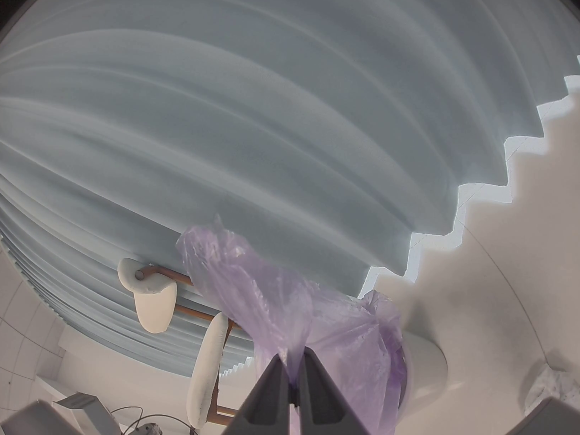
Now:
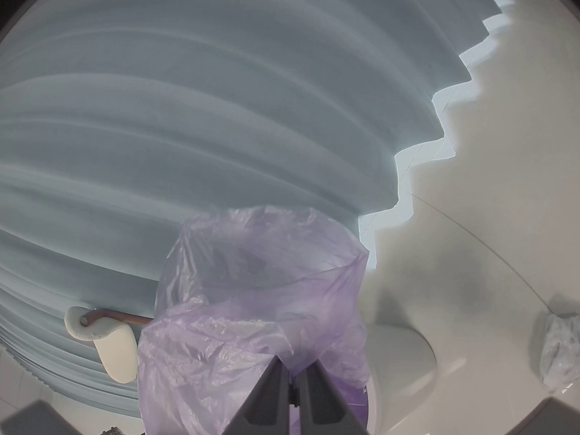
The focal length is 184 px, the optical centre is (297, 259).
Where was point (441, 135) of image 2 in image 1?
[505, 181]
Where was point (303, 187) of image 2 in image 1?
[373, 197]
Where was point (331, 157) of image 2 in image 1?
[408, 180]
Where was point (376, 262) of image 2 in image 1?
[416, 277]
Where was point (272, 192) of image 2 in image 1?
[347, 197]
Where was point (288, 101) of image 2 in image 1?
[386, 123]
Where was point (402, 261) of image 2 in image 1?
[441, 283]
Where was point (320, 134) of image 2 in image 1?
[405, 158]
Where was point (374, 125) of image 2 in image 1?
[449, 156]
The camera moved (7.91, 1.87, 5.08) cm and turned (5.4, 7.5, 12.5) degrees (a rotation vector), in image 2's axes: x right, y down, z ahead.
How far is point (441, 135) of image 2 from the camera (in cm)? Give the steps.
Same point in image 1: (505, 181)
Lens distortion: too large to triangulate
Estimated depth ~ 28.6 cm
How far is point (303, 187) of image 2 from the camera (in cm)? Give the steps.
Same point in image 1: (373, 197)
Lens distortion: too large to triangulate
Estimated depth ~ 37.4 cm
